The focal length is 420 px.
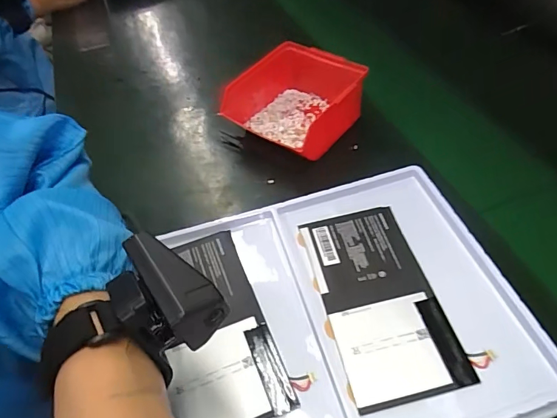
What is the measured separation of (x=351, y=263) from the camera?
0.374m

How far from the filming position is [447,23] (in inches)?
42.14

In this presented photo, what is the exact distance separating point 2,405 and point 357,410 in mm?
251

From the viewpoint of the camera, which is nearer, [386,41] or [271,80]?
[271,80]

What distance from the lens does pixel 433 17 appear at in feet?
3.491

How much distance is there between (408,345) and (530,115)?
0.675 m

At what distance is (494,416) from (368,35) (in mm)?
1029

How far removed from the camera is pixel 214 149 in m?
0.508

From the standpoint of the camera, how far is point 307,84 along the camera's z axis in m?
0.542

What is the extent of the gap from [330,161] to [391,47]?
30.03 inches

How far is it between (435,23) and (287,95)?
728mm

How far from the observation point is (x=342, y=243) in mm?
389

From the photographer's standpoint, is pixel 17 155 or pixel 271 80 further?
pixel 271 80

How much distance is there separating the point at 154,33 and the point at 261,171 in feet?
1.339

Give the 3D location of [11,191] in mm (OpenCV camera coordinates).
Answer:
(-170, -11, 268)

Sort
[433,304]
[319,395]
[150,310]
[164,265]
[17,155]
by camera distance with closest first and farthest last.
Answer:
[150,310] < [164,265] < [17,155] < [319,395] < [433,304]

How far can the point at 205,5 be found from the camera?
84.2 centimetres

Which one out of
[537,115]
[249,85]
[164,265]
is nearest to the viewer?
[164,265]

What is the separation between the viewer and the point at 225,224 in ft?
1.342

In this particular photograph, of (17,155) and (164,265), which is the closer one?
(164,265)

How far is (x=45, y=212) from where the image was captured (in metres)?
0.245

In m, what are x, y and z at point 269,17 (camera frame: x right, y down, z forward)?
(-0.018, -0.392, 0.854)

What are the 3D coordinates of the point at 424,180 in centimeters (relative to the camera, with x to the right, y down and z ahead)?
(14.9, -2.9, 42.3)
